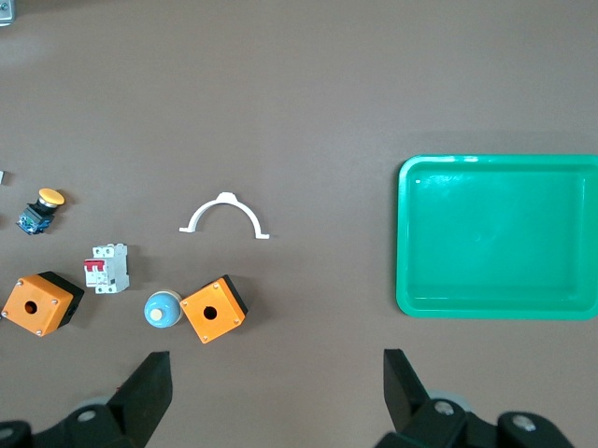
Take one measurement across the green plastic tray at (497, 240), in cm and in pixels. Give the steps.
True span ≈ 26.2 cm
Edge pixels: (497, 155), (497, 317)
Span in the image = 317 - 155 = 162 px
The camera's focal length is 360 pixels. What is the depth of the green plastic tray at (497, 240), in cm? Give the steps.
Distance from the camera = focal length * true span / span in the image = 360 * 26.2 / 162 = 58.2 cm
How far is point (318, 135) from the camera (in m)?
0.604
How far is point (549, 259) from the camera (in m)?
0.597
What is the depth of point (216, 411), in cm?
64.7
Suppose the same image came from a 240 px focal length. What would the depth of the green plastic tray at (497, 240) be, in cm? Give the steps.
Distance from the camera = focal length * true span / span in the image = 240 * 26.2 / 162 = 38.8 cm
